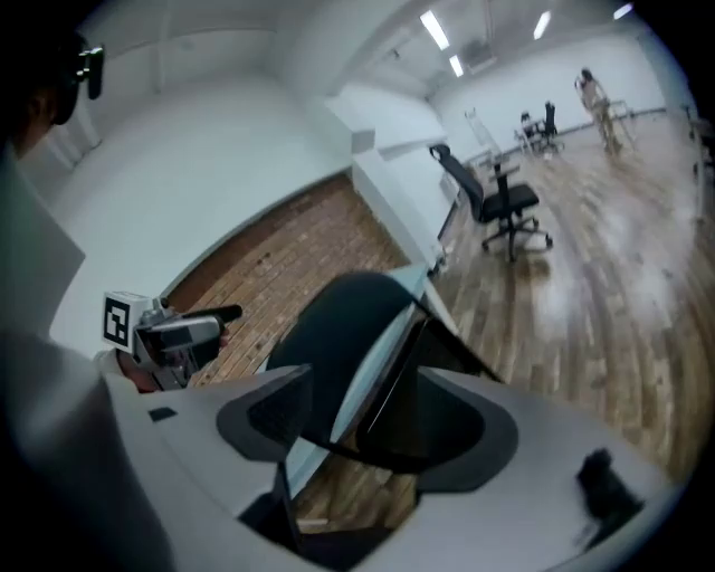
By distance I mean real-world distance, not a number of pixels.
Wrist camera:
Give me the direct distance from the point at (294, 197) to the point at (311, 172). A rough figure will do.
The distance of the point at (294, 197) from the point at (311, 172) is about 23 cm.
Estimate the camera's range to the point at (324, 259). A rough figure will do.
The estimated depth of the point at (324, 259) from the camera is 124 cm.
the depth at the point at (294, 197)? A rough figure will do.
The distance from the camera to the point at (294, 197) is 115 cm.
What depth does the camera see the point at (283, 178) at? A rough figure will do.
The distance from the camera to the point at (283, 178) is 99 cm.
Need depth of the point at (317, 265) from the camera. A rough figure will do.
The camera is separated from the point at (317, 265) by 121 cm.
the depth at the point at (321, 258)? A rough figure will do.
The z-distance from the camera to the point at (321, 258) is 123 cm.
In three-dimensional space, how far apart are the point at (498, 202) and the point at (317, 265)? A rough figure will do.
The real-world distance between the point at (498, 202) and the point at (317, 265) is approximately 155 cm.
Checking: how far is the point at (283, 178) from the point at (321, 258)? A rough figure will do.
Between the point at (283, 178) and the point at (321, 258), the distance is 63 cm.
